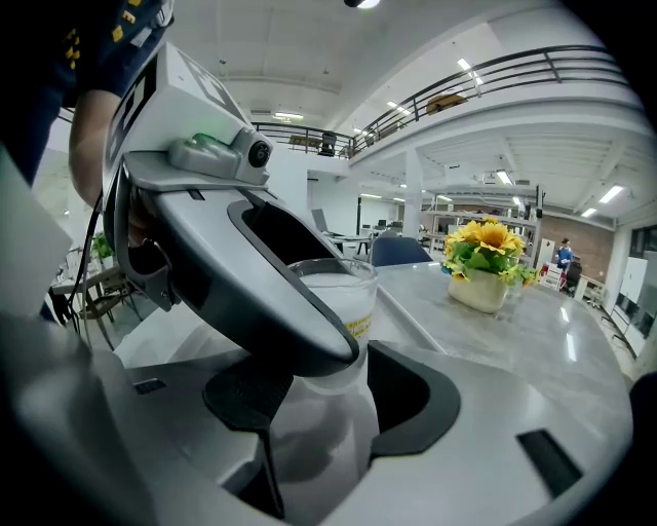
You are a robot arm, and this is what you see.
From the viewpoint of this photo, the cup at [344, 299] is 0.08 meters away.
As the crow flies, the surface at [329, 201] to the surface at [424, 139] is 3.32 meters.
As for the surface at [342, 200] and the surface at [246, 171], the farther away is the surface at [342, 200].
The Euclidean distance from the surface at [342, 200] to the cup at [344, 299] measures 5.38 meters.
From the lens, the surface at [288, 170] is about 2.46 meters away.
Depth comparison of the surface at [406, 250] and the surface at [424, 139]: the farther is the surface at [424, 139].
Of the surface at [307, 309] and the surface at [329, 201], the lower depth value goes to the surface at [307, 309].
